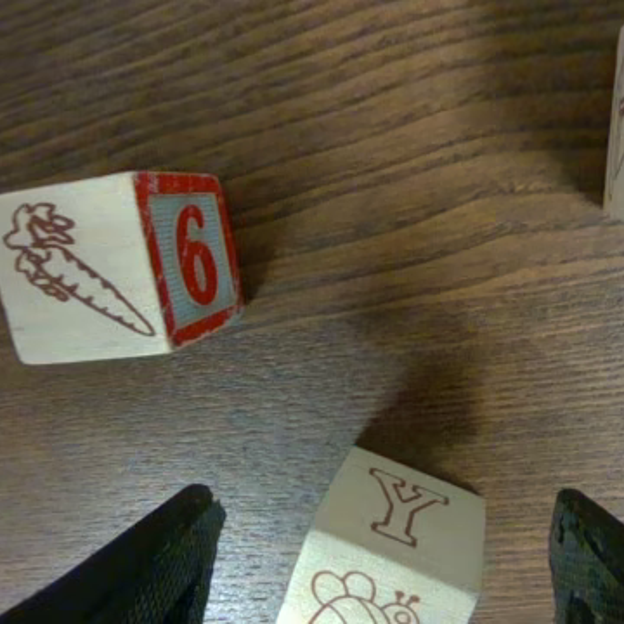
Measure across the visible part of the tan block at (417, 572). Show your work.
Actual size ≈ 2.9 cm
Endpoints: (310, 532), (477, 595)
Size in the image = √((477 − 310)² + (595 − 532)²) = 178 px
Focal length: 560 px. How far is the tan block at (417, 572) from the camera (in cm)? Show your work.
Depth = focal length × actual size / size in the image = 560 × 2.9 / 178 = 9.1 cm
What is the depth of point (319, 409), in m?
0.12
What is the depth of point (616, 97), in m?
0.10
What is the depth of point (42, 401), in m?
0.14
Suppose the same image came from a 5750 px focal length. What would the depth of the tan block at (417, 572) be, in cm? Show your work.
Depth = focal length × actual size / size in the image = 5750 × 2.9 / 178 = 93.7 cm
